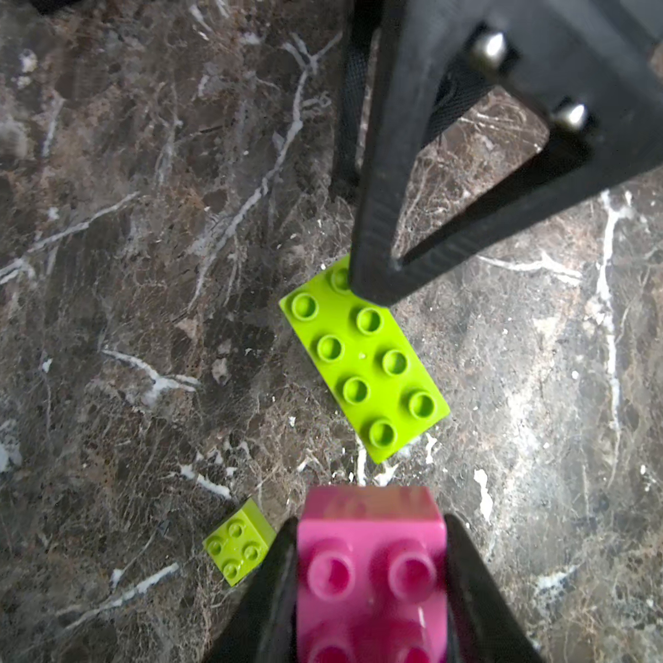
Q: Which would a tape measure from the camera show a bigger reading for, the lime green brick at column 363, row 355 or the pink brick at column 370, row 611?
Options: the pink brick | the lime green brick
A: the lime green brick
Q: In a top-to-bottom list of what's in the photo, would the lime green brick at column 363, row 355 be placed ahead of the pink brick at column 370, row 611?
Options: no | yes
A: yes
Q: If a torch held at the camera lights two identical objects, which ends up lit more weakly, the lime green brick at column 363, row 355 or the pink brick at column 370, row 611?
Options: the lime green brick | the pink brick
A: the lime green brick
